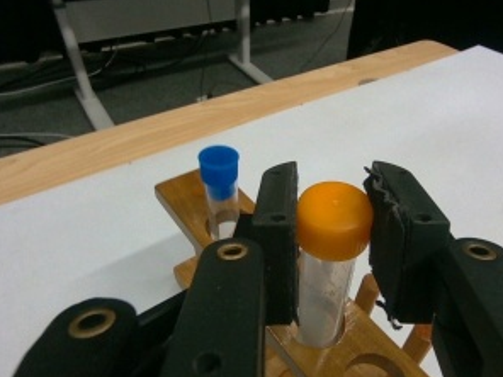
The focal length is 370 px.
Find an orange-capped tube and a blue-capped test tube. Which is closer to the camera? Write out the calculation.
Orange-capped tube: at (335, 213), depth ≈ 9.0 cm
Blue-capped test tube: at (218, 157), depth ≈ 15.2 cm
Compare the depths: 9.0 < 15.2
Closer: orange-capped tube
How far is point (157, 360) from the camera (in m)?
0.065
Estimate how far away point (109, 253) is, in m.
0.258
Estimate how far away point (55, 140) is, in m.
1.359
